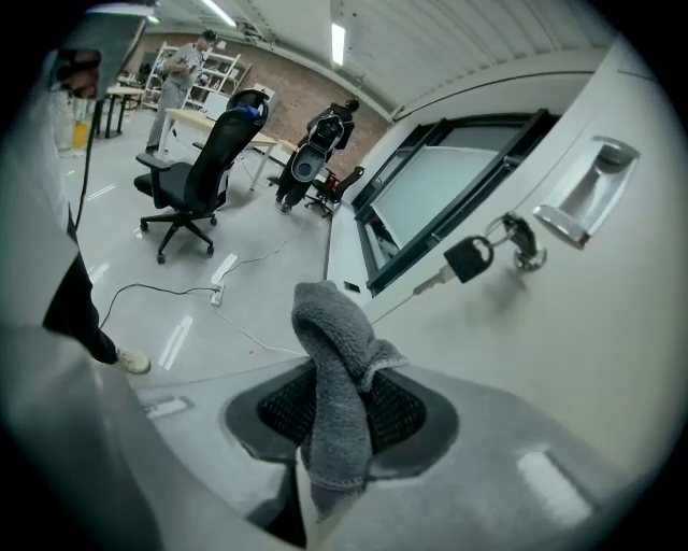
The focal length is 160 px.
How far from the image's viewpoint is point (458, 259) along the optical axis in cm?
7.9

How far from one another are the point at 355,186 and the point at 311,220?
1495mm

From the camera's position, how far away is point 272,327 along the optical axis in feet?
3.413

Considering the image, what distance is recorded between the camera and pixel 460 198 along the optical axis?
96.1cm

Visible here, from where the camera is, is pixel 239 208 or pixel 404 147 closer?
pixel 239 208

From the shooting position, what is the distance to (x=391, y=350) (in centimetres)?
9.0

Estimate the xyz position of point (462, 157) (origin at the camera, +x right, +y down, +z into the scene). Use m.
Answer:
(1.217, -1.226, 1.228)

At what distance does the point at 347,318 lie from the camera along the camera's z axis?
0.090 metres

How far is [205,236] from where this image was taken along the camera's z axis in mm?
1018

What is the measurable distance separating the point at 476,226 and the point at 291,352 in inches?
45.21

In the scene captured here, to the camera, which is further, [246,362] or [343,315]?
[246,362]

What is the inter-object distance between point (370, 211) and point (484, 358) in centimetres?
293.0

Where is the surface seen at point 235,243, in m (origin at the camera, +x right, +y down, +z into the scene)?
(-0.995, -0.297, 1.302)

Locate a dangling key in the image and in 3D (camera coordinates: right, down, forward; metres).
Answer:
(467, 263), at (0.067, -0.007, 0.077)

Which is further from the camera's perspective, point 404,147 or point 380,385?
point 404,147

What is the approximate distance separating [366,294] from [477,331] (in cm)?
137.4

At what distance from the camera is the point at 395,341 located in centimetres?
12.9

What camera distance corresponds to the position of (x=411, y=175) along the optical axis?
1985 millimetres
